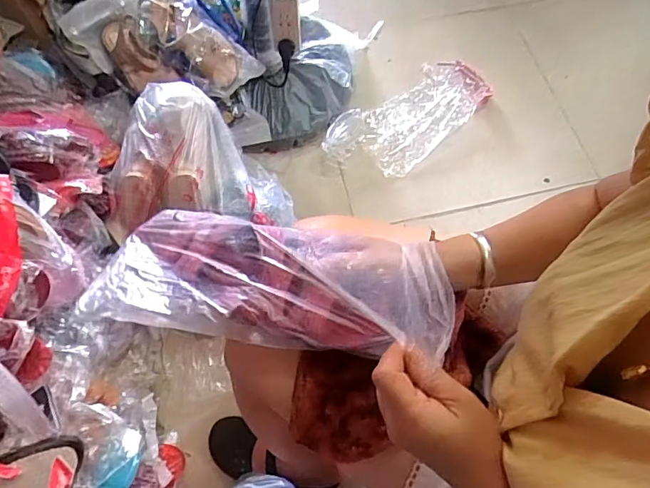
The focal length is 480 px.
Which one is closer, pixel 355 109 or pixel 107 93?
pixel 107 93

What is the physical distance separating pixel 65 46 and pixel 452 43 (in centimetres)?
96.1

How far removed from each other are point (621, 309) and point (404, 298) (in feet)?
0.530

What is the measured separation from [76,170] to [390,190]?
64.8 cm

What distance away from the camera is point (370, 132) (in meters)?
1.173

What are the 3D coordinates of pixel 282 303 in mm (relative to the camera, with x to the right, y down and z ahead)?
(-37, 52, 424)

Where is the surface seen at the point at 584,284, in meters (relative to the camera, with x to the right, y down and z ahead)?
(0.167, 0.026, 0.311)

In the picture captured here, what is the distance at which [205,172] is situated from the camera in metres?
0.884

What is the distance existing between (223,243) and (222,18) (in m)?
0.765

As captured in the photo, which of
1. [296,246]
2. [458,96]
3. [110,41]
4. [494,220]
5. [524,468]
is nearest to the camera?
[524,468]

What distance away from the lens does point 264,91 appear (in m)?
1.102

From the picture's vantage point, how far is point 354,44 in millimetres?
1307

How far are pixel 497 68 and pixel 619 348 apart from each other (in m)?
1.166

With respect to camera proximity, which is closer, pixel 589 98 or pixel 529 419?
pixel 529 419

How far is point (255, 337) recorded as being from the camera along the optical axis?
43.6cm

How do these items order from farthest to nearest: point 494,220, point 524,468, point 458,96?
point 458,96
point 494,220
point 524,468

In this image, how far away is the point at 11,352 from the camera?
56.3 cm

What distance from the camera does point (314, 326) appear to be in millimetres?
409

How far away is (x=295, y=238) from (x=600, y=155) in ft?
3.352

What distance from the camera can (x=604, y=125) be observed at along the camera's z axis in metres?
1.216

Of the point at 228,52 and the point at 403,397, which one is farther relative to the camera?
the point at 228,52

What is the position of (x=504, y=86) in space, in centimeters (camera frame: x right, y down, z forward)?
(47.1, -41.3, 126.7)

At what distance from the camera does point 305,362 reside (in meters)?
0.482
